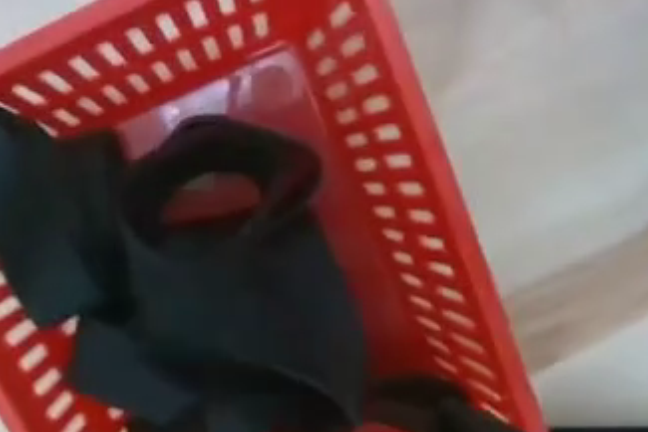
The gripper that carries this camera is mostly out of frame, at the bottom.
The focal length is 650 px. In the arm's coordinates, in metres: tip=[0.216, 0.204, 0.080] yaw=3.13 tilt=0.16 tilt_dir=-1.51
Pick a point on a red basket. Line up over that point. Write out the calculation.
Red basket: pixel (252, 34)
Going straight down, the gripper lands at: (316, 351)
Offset right in the picture ≈ -0.016 m
Offset up in the picture ≈ 0.079 m
Picture right, in the arm's axes = (cos(yaw), sin(yaw)) = (cos(3.13), sin(3.13)) = (-1.000, 0.012)
Picture up, in the arm's axes = (-sin(yaw), cos(yaw)) = (-0.012, -1.000)
Move = offset right × picture right + offset up × picture up = -0.016 × (-1.000, 0.012) + 0.079 × (-0.012, -1.000) = (0.015, -0.079) m
New position = tip + move = (0.216, 0.204) + (0.015, -0.079) = (0.231, 0.125) m
Distance to move = √(0.015² + (-0.079)²) = 0.080 m
Lined up before the move (within 0.02 m)? 0.080 ≥ 0.02, so no
